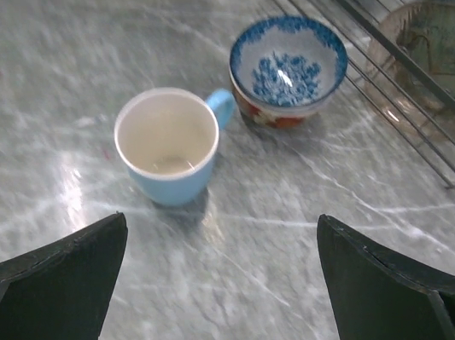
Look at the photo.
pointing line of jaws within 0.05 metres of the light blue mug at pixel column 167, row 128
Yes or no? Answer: no
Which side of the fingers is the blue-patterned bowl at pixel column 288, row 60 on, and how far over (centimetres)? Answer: 6.9 centimetres to the right
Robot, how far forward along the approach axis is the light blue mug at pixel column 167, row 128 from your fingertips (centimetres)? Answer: 15.9 centimetres
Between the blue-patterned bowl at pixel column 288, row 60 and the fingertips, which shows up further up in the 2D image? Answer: the blue-patterned bowl at pixel column 288, row 60
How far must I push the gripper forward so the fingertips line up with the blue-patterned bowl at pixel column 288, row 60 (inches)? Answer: 10.9 inches
